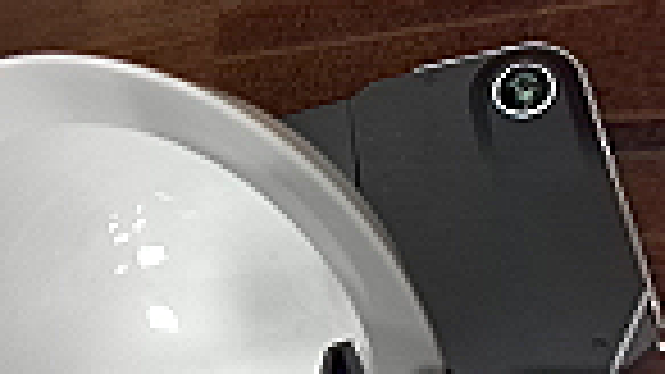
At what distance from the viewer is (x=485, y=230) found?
15.51 inches

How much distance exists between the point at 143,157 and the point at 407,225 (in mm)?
319

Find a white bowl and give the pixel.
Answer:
(138, 253)

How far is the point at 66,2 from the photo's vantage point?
90.2 cm

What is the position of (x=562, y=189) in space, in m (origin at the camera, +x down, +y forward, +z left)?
(0.002, 0.376, -0.204)

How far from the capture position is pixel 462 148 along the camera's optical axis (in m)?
0.415

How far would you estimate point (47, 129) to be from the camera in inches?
5.26

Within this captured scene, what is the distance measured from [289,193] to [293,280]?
3.8 centimetres

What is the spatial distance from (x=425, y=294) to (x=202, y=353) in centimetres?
28.9

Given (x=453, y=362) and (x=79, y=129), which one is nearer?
(x=79, y=129)

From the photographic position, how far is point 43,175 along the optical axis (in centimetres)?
14.1

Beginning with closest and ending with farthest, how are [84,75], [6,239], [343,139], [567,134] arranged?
[84,75] → [6,239] → [567,134] → [343,139]

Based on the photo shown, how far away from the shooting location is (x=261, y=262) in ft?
0.483

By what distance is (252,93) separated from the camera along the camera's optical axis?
722 mm

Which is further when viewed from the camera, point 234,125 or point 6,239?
point 6,239

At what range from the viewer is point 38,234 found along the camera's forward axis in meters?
0.147

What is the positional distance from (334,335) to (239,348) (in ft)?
0.118

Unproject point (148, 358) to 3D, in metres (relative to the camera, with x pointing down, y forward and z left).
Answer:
(0.065, 0.153, 0.070)
